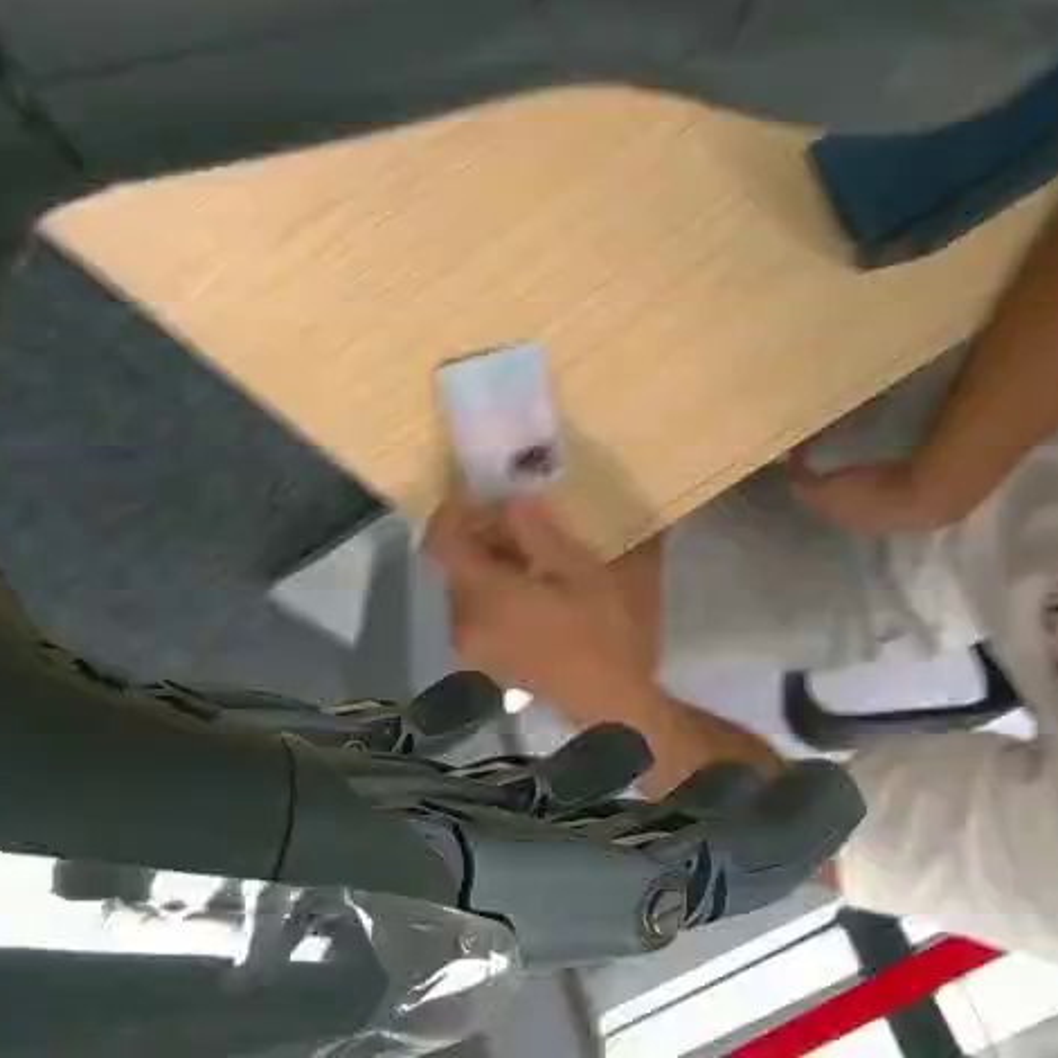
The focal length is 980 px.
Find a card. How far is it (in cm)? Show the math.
Location: (498, 419)
Edges: (449, 434), (557, 410)
Apparent size = √((557 - 449)² + (434 - 410)²) = 111 px
Real size ≈ 5.9 cm
Depth = focal length × real size / apparent size = 980 × 5.9 / 111 = 52.1 cm
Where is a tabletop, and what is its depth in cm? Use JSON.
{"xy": [644, 271], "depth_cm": 48.1}
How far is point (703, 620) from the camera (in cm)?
101.7
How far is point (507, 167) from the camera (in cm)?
42.4
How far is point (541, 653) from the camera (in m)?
0.537
